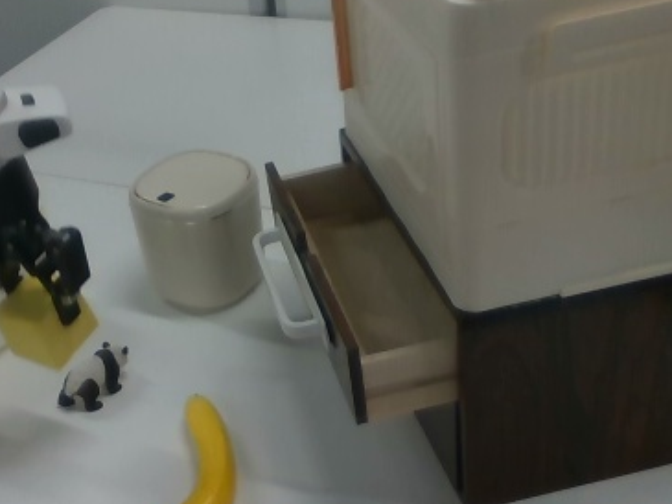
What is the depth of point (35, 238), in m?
0.946
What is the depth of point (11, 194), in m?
0.922
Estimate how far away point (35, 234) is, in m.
0.945
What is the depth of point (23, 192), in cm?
93.0
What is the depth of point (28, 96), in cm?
91.5
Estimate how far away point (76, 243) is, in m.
0.950
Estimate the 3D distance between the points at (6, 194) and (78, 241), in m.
0.075
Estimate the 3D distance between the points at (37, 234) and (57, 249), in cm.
2.5
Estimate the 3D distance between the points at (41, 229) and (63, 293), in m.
0.066
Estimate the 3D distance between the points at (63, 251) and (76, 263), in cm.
2.7
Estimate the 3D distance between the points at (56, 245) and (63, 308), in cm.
8.3
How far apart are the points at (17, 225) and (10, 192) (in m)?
0.036
